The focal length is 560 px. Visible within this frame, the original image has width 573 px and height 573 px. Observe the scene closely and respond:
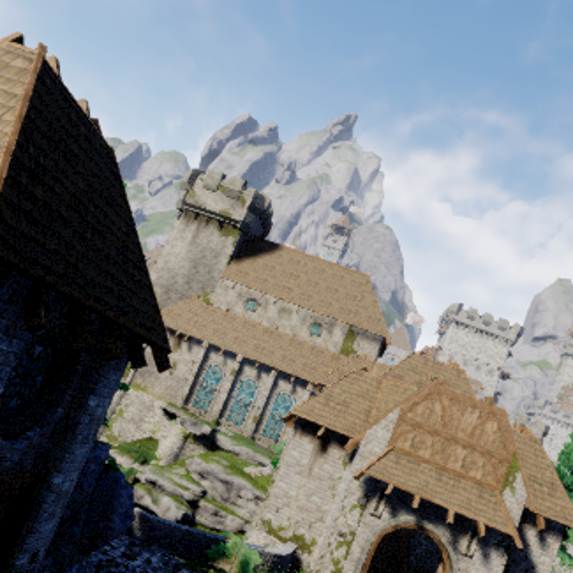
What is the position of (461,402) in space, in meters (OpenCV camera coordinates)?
(6.85, 4.69, 22.63)

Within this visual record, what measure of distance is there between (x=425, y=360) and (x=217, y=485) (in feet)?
46.1

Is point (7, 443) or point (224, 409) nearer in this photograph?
point (7, 443)

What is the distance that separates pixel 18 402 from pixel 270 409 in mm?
35872

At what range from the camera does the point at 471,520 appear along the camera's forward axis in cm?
2145

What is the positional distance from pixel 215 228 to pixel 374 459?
33094 millimetres

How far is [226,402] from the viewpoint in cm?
4395

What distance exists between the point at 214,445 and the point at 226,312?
40.7ft

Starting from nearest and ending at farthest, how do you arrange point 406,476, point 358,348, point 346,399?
1. point 406,476
2. point 346,399
3. point 358,348

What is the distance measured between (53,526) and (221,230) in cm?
4196

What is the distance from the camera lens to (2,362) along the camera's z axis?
695cm

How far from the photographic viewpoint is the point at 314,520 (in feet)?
80.6

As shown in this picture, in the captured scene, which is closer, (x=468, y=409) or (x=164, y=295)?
(x=468, y=409)

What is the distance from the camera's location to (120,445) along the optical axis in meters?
40.6

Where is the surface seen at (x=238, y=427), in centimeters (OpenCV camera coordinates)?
(-382, 1112, 4325)

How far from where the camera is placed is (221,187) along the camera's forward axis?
51.5m

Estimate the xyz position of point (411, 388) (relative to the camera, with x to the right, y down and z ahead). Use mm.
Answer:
(5690, 4805, 26201)

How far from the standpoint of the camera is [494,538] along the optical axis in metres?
21.2

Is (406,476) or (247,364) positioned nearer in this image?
(406,476)

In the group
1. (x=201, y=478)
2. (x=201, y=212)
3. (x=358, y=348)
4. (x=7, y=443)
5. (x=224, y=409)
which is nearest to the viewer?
(x=7, y=443)

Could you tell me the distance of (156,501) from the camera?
90.1 feet

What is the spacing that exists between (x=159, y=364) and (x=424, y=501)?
1430cm

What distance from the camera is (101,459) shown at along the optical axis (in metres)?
13.2
